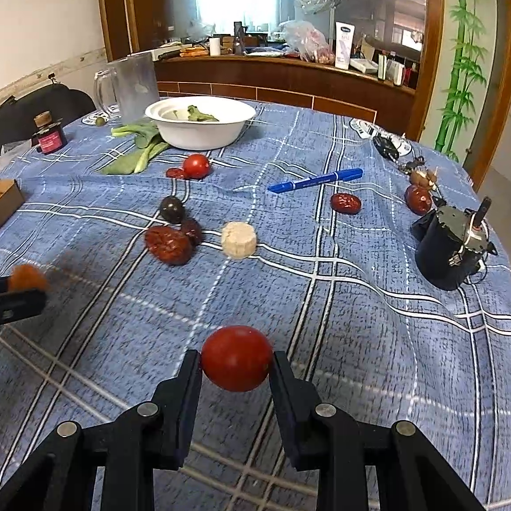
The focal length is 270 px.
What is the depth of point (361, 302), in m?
0.178
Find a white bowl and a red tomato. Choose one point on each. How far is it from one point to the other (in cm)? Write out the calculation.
White bowl: pixel (186, 135), depth ≈ 29.8 cm
Red tomato: pixel (238, 354), depth ≈ 10.7 cm
Difference in the image plane ≈ 22.5 cm
Depth difference = 29.8 - 10.7 = 19.1 cm
Straight-line distance = √(difference in the image plane² + depth difference²) = √(22.5² + 19.1²) = 29.5 cm
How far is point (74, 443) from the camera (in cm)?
5.7
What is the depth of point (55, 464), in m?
0.047
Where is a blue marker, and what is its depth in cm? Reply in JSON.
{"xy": [346, 174], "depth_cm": 28.6}
